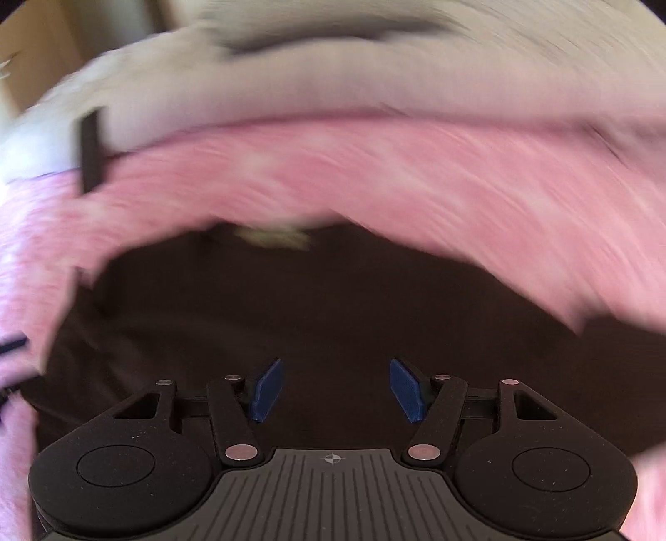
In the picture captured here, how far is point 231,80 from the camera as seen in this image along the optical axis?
32.6 centimetres

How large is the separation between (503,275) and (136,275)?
31.8 centimetres

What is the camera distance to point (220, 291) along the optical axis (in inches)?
8.99

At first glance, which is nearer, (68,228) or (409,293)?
(409,293)

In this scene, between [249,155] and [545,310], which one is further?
[249,155]

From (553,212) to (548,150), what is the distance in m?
0.12

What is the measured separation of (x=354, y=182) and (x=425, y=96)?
17.6 centimetres

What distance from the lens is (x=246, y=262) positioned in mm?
238

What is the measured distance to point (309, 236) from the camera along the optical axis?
0.801 ft

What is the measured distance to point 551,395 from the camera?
0.17m

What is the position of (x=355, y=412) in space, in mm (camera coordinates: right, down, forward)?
(20, 75, 180)

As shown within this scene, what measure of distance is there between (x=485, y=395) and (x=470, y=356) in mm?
121

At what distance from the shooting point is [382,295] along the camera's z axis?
0.21 m

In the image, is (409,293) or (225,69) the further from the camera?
(225,69)

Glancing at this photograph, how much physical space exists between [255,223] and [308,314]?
0.323 feet

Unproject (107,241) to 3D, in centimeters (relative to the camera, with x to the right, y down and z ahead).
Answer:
(-23.8, -5.5, 27.2)

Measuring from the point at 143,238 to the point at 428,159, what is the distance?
297 millimetres

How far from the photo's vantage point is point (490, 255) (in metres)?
0.22

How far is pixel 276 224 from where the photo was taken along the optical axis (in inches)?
9.97

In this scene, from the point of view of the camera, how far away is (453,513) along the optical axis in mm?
38

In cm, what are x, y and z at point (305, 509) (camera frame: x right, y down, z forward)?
(-0.3, 3.7, 4.2)
